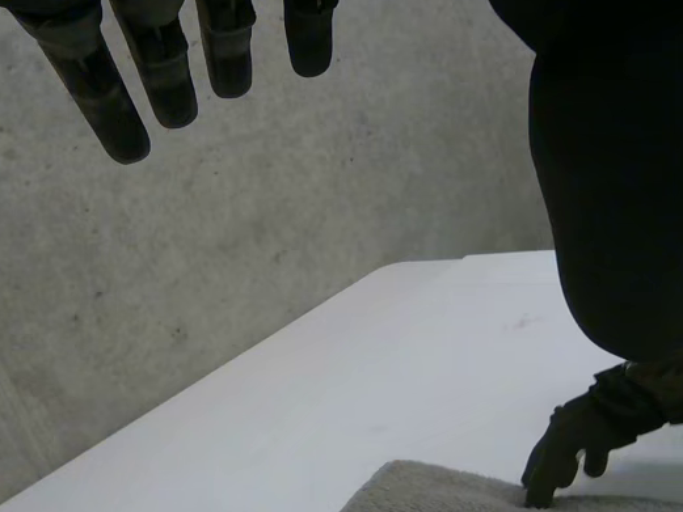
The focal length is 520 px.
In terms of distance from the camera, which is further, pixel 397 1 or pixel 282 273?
pixel 397 1

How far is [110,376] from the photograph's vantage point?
2.076 feet

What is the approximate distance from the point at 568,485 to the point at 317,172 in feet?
2.238

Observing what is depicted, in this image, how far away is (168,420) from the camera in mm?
612

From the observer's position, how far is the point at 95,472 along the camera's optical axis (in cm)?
54.0

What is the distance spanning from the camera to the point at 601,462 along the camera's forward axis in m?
0.306

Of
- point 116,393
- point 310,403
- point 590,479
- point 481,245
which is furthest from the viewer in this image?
point 481,245

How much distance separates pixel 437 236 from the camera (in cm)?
113.0

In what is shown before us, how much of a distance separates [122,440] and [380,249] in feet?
1.877

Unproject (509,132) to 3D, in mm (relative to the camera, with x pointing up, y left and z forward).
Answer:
(323, -440, 1374)

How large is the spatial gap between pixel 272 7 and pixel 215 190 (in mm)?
329

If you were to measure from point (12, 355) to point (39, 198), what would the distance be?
0.182 meters

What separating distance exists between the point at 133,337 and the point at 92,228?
147mm

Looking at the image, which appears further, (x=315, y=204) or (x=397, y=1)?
(x=397, y=1)

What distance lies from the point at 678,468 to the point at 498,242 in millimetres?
1025

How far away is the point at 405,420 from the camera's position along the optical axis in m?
0.454

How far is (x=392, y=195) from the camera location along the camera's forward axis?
3.383 feet

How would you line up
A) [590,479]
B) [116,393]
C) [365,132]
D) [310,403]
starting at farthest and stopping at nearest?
[365,132] > [116,393] > [310,403] > [590,479]

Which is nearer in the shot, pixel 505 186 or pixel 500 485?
pixel 500 485

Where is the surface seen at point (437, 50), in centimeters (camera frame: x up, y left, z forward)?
(45.7, -21.2, 116.2)

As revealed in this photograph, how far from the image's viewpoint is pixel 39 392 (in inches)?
22.66

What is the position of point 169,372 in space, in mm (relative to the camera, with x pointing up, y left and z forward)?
(-159, 233, 687)

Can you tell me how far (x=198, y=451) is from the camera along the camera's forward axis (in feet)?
1.690
